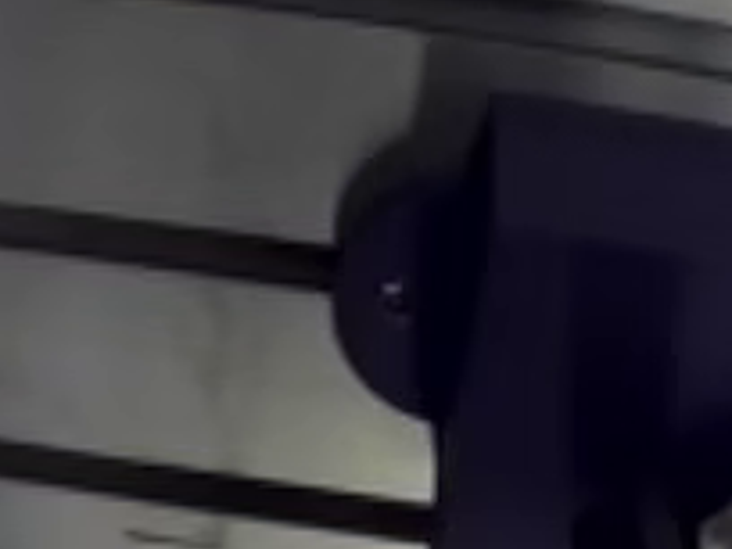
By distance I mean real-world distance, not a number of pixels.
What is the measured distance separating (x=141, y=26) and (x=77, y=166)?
28 mm

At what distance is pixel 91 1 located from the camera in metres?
0.231

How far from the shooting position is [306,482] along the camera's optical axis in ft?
0.863

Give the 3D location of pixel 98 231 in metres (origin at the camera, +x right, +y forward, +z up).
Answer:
(-0.050, 0.254, 0.008)

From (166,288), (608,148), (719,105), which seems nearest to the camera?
(608,148)

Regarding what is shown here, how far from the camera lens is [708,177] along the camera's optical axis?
0.202 m

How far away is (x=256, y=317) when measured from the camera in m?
0.251

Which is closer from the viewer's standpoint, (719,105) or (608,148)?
(608,148)

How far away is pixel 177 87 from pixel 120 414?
6.5cm

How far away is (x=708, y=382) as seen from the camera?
0.175 metres

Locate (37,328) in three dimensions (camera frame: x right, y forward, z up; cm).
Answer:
(-6.2, 25.6, -1.0)

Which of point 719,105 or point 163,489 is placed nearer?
point 719,105

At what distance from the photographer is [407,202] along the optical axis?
23.4 cm

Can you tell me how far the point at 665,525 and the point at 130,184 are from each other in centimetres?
12.4

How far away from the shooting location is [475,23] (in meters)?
0.232

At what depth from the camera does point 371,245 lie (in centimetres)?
23.6

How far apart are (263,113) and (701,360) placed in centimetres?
9.6

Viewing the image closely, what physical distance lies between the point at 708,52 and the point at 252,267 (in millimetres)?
90

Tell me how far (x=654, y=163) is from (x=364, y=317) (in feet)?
0.205

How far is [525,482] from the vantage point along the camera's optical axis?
18.2 cm

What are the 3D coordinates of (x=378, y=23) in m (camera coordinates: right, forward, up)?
(0.002, 0.230, 0.042)

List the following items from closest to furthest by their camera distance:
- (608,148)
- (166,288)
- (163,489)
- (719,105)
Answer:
(608,148), (719,105), (166,288), (163,489)

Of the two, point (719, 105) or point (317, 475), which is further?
point (317, 475)
